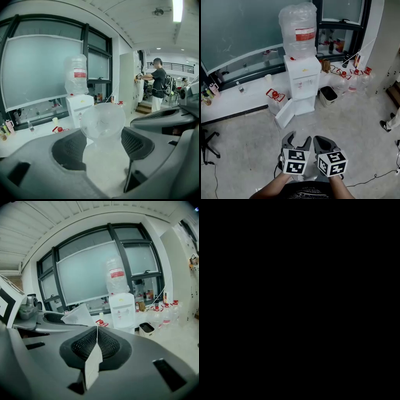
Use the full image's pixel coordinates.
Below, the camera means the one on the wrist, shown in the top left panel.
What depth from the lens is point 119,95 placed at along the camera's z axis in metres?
1.712

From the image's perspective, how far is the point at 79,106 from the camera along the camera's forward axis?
64.9 cm

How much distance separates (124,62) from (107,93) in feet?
3.578

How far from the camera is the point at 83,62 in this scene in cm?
61.1

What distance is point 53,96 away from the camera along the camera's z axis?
936mm

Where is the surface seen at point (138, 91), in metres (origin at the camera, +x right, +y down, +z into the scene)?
(1.301, -0.258, 1.732)

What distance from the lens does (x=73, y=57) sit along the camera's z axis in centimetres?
53.0

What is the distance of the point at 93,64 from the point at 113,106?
1.514 meters

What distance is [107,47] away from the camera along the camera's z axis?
1528mm

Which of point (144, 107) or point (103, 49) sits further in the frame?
point (144, 107)

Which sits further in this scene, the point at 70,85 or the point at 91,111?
the point at 70,85

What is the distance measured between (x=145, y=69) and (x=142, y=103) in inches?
70.72

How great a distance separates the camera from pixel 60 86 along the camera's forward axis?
975 mm

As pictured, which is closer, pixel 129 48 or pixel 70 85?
pixel 70 85

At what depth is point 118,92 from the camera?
1.696 meters

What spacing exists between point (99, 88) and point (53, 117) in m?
1.626

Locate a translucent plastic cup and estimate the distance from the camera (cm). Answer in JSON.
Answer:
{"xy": [103, 120], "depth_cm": 11.0}

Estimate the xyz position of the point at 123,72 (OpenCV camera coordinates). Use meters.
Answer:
(0.655, -0.755, 1.460)
